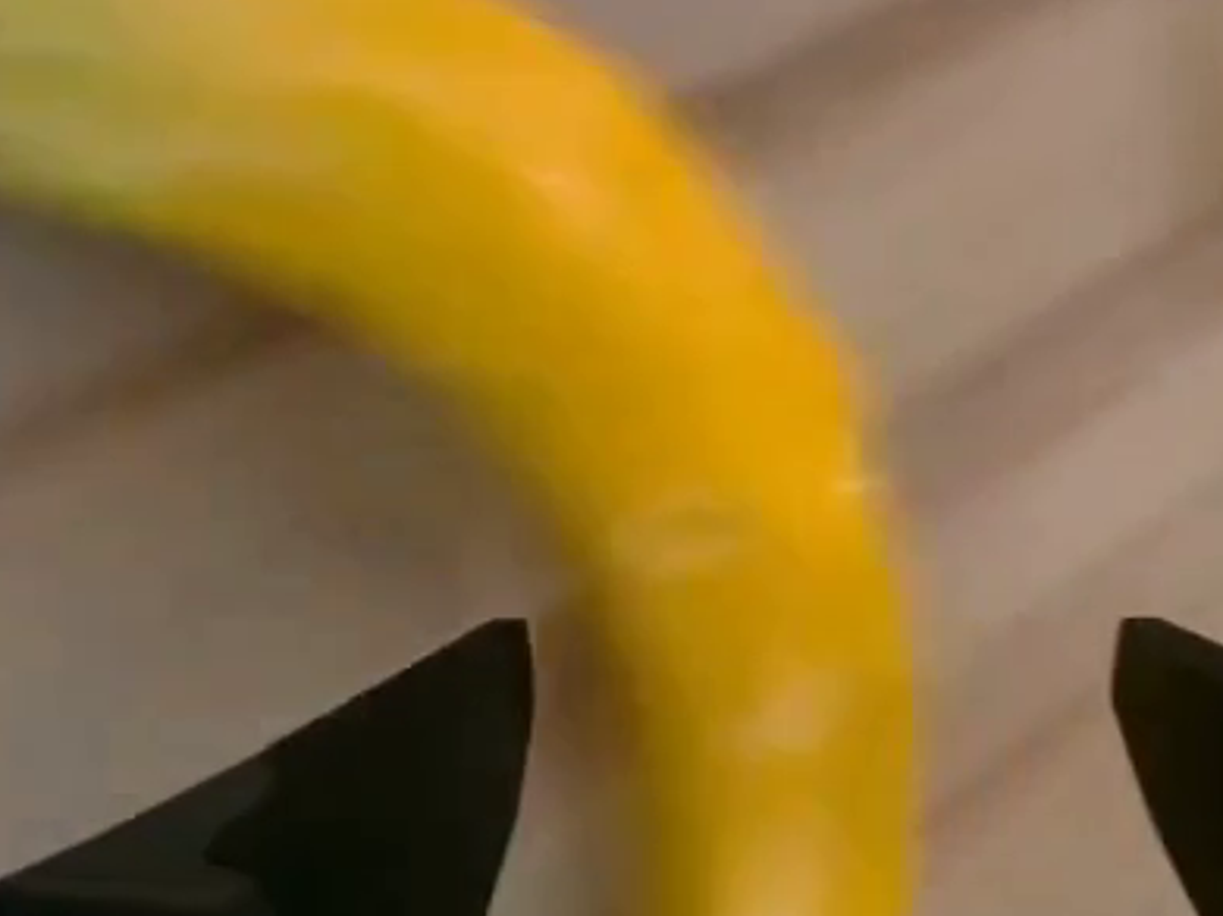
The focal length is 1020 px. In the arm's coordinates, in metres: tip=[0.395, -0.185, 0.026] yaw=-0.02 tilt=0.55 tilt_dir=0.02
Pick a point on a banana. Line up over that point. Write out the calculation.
Banana: pixel (647, 415)
Going straight down, the gripper lands at: (813, 666)
Error right in the image ~ -0.020 m
Error up in the image ~ 0.031 m
Image right, in the arm's axes = (cos(yaw), sin(yaw)) = (cos(-0.02), sin(-0.02)) = (1.000, -0.020)
Image up, in the arm's axes = (-sin(yaw), cos(yaw)) = (0.020, 1.000)
Move = error right * image right + error up * image up = -0.020 * (1.000, -0.020) + 0.031 * (0.020, 1.000) = (-0.019, 0.031) m
Target = tip + move = (0.395, -0.185) + (-0.019, 0.031) = (0.376, -0.154) m
Length of the move = sqrt((-0.019)**2 + 0.031**2) = 0.036 m
Already lined up (within 0.02 m)? 0.036 >= 0.02, so no
